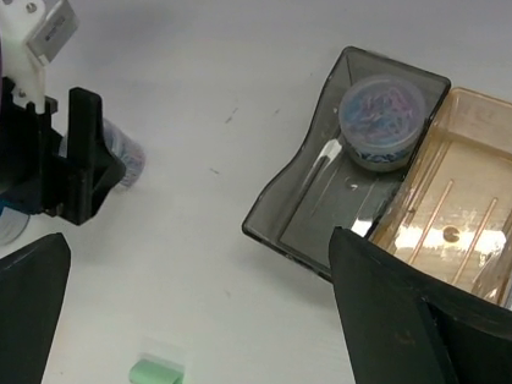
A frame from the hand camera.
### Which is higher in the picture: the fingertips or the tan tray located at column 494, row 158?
the tan tray located at column 494, row 158

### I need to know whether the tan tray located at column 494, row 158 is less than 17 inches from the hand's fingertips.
yes

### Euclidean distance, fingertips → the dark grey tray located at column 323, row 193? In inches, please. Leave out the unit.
10.2

